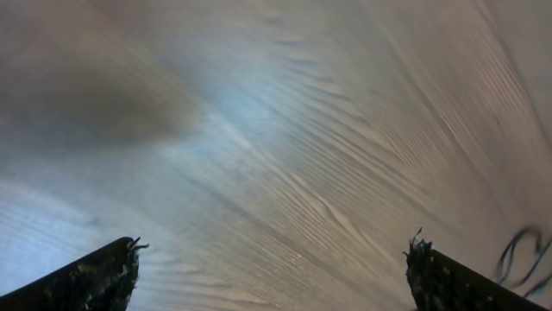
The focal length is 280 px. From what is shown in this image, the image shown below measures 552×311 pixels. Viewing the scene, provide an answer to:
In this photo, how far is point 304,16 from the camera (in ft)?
1.021

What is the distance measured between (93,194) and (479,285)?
314 millimetres

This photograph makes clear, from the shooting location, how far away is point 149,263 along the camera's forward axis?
0.317 metres

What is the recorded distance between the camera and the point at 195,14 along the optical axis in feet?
0.888

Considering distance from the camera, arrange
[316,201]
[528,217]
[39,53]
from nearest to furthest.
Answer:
[39,53] → [316,201] → [528,217]

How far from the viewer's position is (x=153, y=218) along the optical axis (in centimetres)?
30.6

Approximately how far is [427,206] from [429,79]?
0.685 ft

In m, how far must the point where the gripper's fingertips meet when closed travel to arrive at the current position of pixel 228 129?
0.231

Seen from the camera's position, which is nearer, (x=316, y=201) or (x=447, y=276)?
(x=447, y=276)

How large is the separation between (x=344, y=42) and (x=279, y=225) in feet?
0.798

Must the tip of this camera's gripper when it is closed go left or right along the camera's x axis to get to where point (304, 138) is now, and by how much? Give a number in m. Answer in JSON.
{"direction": "right", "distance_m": 0.036}

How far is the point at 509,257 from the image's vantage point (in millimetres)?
618

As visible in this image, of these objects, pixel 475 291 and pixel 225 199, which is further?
pixel 225 199

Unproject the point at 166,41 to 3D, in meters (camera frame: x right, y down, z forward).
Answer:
(-0.106, -0.110, 0.267)

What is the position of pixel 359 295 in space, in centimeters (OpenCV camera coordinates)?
(13.7, 23.1, 46.3)

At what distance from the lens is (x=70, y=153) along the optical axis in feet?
0.857

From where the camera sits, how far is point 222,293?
363 millimetres

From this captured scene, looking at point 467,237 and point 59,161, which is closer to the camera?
point 59,161

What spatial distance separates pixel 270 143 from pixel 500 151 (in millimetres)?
454

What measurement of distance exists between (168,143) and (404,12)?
333mm

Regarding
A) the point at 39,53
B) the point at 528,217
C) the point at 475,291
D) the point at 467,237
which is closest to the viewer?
the point at 475,291

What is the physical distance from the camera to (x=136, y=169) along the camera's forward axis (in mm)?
287

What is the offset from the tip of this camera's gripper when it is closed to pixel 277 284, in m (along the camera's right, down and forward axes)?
(0.001, 0.147, 0.298)

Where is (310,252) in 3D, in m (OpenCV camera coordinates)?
(0.047, 0.138, 0.401)

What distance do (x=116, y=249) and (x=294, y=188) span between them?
29.0 cm

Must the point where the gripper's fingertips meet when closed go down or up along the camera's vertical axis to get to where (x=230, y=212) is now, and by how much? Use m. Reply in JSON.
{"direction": "down", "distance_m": 0.034}

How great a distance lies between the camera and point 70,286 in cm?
6.5
